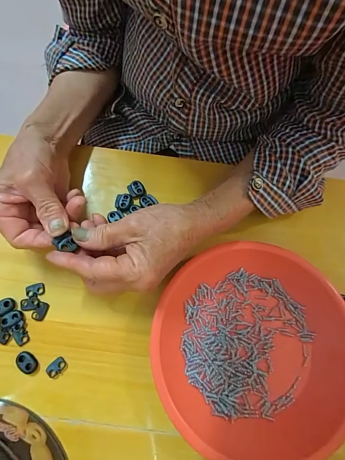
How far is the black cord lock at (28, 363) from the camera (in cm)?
25.4
